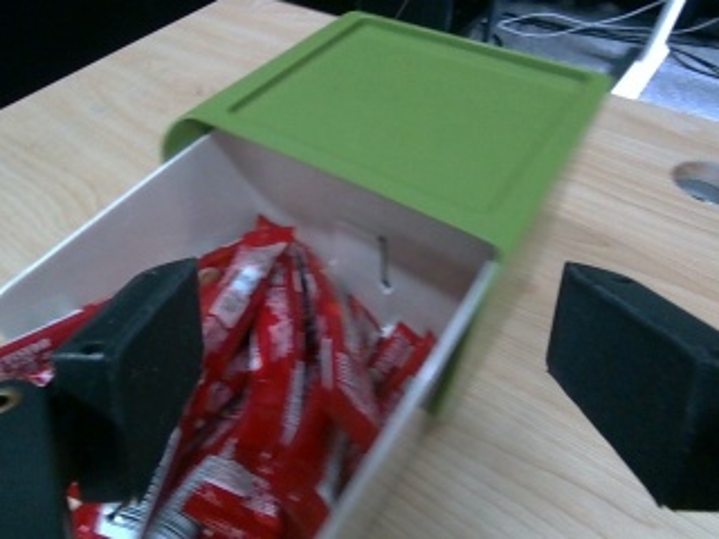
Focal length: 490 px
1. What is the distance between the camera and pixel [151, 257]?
208 millimeters
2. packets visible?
yes
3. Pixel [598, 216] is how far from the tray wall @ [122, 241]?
300 millimeters
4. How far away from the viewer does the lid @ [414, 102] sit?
210 millimeters
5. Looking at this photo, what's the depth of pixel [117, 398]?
63 millimeters
